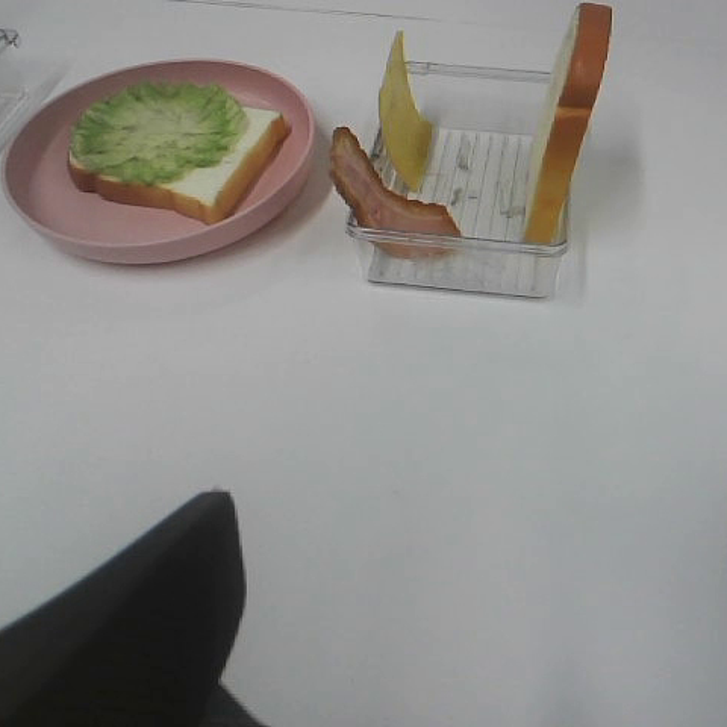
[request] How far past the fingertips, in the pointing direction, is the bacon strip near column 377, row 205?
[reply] 368 millimetres
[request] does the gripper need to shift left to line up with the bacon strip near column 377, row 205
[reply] yes
